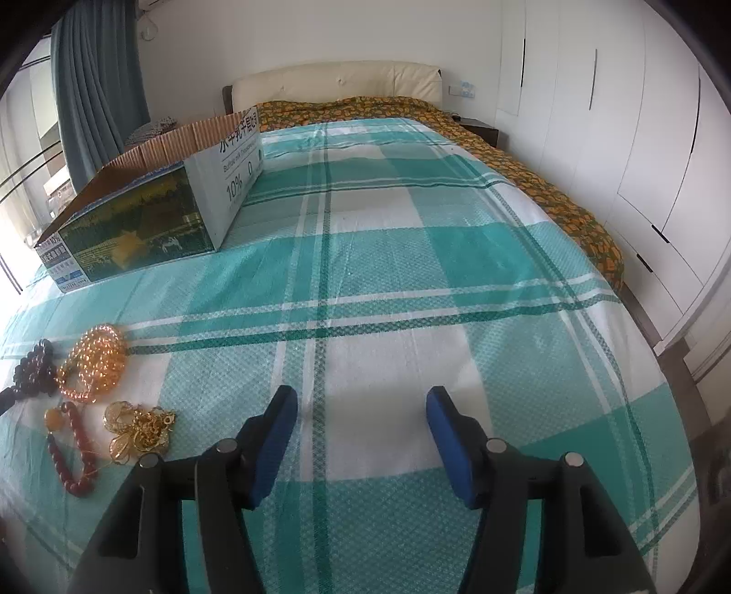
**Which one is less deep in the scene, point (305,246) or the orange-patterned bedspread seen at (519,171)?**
Point (305,246).

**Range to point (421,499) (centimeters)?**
9.3 centimeters.

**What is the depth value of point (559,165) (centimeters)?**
140.5 centimeters.

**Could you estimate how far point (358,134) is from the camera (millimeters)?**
423 millimeters.

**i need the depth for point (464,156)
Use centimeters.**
32.3 centimeters.

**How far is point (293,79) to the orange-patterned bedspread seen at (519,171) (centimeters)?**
170.2 centimeters.

